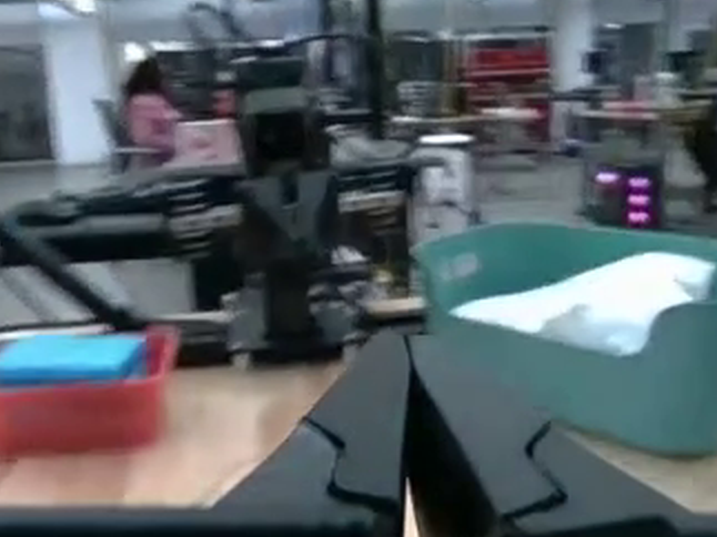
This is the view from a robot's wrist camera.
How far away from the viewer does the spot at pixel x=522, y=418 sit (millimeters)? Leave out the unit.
77

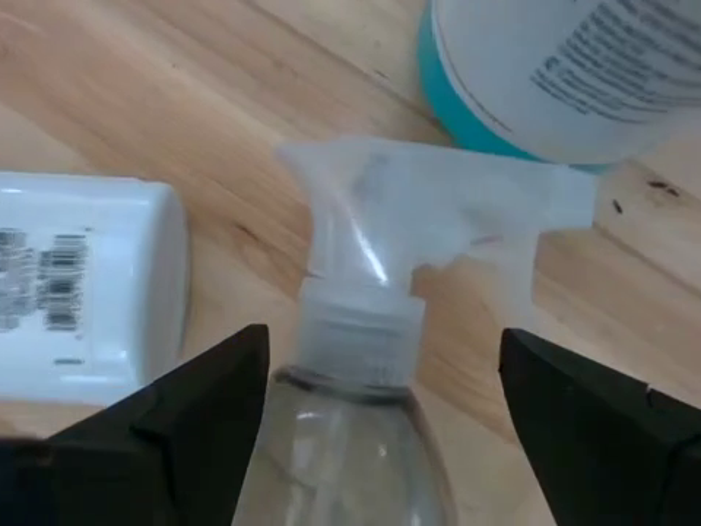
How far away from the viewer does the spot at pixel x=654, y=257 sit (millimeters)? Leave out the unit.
164

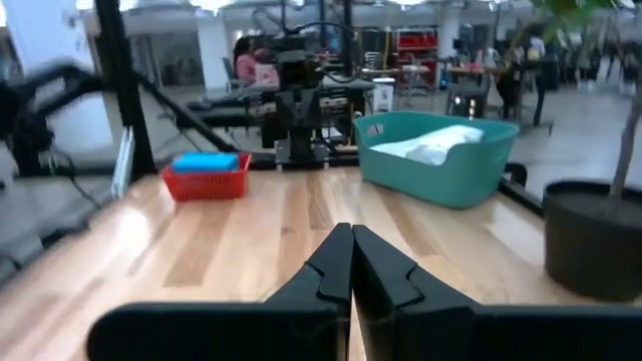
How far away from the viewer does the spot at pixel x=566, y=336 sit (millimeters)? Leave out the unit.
35

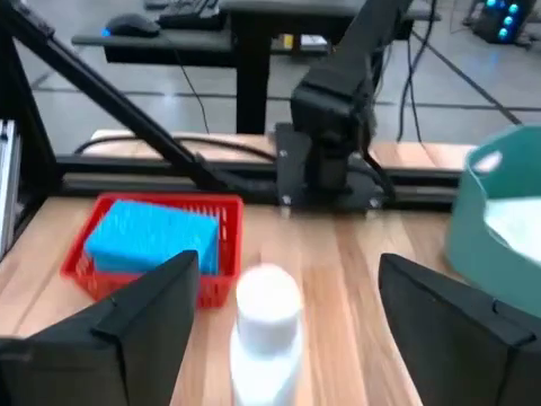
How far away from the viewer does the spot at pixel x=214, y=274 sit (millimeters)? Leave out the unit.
343

